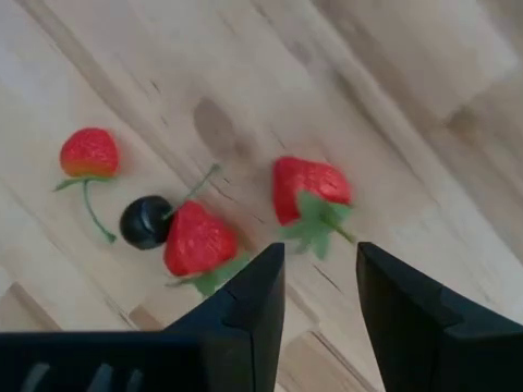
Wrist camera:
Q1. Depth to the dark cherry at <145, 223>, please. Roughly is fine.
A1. Roughly 16 centimeters from the viewpoint.

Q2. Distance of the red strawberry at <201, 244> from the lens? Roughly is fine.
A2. Looks like 15 centimeters.

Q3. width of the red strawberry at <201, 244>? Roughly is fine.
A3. 3 centimeters

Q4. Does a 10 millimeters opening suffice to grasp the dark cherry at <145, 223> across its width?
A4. Nope

